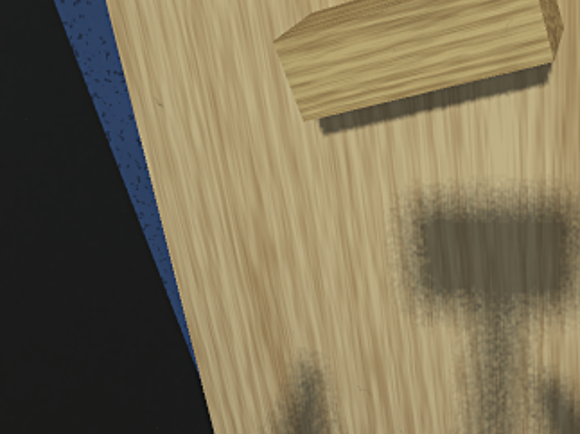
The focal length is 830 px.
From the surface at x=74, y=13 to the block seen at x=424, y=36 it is 17.4 centimeters.
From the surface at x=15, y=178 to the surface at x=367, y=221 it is 54.4 centimeters.
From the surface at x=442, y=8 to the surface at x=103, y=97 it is 18.3 centimeters.
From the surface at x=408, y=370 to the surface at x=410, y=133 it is 12.6 centimeters.
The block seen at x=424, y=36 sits 28.2 centimeters from the camera.
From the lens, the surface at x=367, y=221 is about 37.4 centimeters away.
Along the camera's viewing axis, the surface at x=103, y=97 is 39.5 centimeters out.
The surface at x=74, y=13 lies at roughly 38.0 centimeters from the camera.
